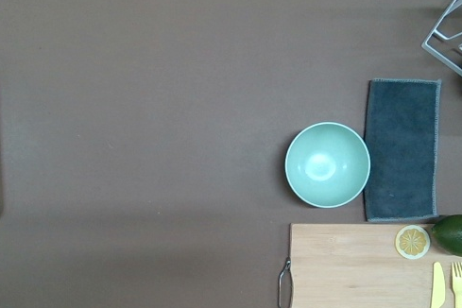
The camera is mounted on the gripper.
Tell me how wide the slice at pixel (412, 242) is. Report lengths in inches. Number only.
2.2
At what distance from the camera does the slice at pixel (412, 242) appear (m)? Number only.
0.611
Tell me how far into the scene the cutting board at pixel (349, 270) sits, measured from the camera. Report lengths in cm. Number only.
61.5
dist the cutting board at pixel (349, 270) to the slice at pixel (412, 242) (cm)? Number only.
11.6
